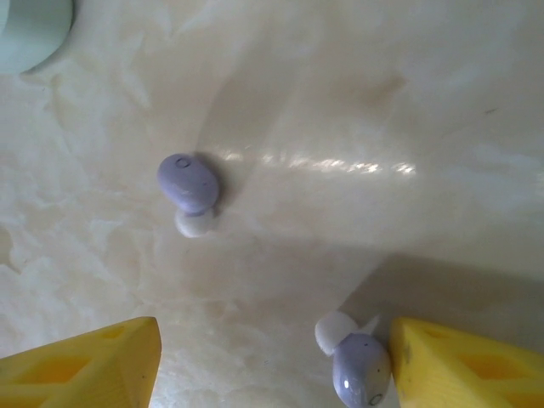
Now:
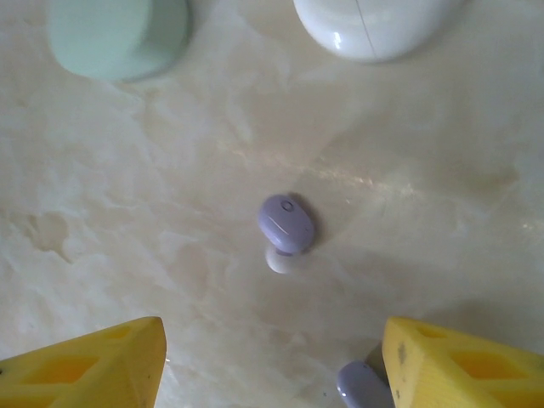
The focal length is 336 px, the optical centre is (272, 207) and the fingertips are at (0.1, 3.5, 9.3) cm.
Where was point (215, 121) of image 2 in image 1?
[115, 95]
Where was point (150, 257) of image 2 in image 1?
[85, 251]
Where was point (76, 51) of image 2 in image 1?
out of view
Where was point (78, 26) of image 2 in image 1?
out of view
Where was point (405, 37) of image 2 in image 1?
out of view
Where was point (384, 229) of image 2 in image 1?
[287, 170]
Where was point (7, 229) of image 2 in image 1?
out of view
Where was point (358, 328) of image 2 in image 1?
[284, 285]
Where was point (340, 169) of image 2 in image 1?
[234, 116]
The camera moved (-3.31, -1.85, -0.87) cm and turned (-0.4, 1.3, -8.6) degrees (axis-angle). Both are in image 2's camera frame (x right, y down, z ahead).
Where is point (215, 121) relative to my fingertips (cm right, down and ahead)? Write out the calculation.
Same point in image 1: (115, 95)
Lens distortion: small
Without the rotation = (115, 95) rotated by (0.4, -1.3, 8.6) degrees = (124, 68)
Disparity in x = 124 - 215 = -91 px
Pixels from centre = 124 - 272 = -148 px
Depth = (focal length × move right - pixels from centre × move ahead) / disparity = (336 × (-3.31) - (-148) × (-0.87)) / (-91) = (-1112.16 - 128.76) / (-91) = -1240.92 / (-91) = 13.6 cm
Right of the camera = (x - centre x) × depth / focal length = (215 - 272) × 13.6 / 336 = -2.3 cm
Down from the camera = (y - centre y) × depth / focal length = (121 - 207) × 13.6 / 336 = -3.5 cm
Offset = (right, down, depth) - fingertips = (-2.3, -3.5, 13.6) - (0.1, 3.5, 9.3) = (-2.4, -7.0, 4.3) cm
Between the fingers? no
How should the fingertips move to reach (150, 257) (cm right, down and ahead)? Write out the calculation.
Same point in image 1: (85, 251)
Lens distortion: small
Without the rotation = (85, 251) rotated by (0.4, -1.3, 8.6) degrees = (71, 220)
Disparity in x = 71 - 150 = -79 px
Pixels from centre = 71 - 272 = -201 px
Depth = (focal length × move right - pixels from centre × move ahead) / disparity = (336 × (-3.31) - (-201) × (-0.87)) / (-79) = (-1112.16 - 174.87) / (-79) = -1287.03 / (-79) = 16.3 cm
Right of the camera = (x - centre x) × depth / focal length = (150 - 272) × 16.3 / 336 = -5.9 cm
Down from the camera = (y - centre y) × depth / focal length = (257 - 207) × 16.3 / 336 = 2.4 cm
Offset = (right, down, depth) - fingertips = (-5.9, 2.4, 16.3) - (0.1, 3.5, 9.3) = (-6.0, -1.1, 7.0) cm
Between the fingers? no
